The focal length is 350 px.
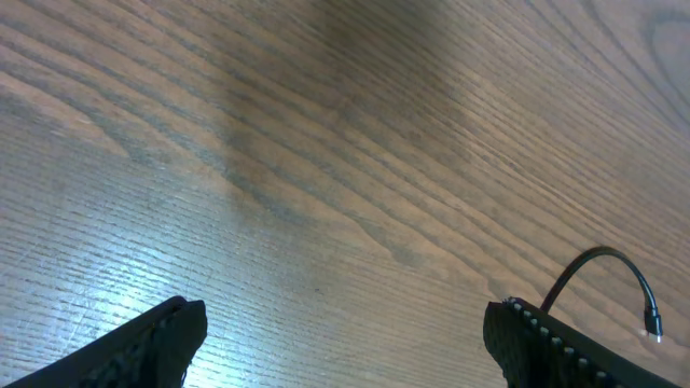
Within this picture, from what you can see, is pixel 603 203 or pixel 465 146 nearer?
pixel 465 146

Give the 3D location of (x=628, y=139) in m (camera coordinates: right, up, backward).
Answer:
(0.229, 0.045, -0.283)

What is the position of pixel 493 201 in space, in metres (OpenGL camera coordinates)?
(0.103, -0.005, -0.247)

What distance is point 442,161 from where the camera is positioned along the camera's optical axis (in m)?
0.233

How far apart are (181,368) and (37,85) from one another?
16.0 cm

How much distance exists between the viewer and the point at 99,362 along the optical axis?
61 mm

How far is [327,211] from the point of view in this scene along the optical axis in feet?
0.695

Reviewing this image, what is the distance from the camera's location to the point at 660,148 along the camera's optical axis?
295mm

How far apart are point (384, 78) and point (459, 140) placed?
6.7 centimetres

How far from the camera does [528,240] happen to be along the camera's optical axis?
260mm

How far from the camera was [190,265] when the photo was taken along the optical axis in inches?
7.52

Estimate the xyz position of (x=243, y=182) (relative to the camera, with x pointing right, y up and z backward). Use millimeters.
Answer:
(-58, 7, -196)

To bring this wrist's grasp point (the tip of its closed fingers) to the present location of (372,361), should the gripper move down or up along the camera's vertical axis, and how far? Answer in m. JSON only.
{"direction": "down", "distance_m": 0.076}

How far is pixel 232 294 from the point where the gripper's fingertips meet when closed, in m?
0.124

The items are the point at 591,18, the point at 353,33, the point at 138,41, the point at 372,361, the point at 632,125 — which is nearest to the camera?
the point at 138,41

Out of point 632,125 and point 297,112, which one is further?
point 632,125

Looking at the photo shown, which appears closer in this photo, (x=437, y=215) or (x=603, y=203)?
(x=437, y=215)

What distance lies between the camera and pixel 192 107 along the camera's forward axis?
185 mm

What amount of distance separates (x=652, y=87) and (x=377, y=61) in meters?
0.245

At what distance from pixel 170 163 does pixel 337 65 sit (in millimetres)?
109

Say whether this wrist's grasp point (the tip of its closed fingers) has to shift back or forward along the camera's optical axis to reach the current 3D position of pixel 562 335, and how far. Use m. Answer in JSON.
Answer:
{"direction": "back", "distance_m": 0.024}

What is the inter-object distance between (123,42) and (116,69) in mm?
14

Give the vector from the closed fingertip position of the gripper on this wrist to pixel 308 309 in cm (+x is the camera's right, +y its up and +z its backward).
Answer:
(-2.2, -3.7, -11.8)

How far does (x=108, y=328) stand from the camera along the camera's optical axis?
181 mm

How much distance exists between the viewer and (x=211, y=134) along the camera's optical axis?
0.189m

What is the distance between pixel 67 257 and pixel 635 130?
0.402m

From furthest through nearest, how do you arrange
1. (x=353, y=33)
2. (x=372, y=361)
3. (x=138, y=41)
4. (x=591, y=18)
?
(x=591, y=18) → (x=372, y=361) → (x=353, y=33) → (x=138, y=41)
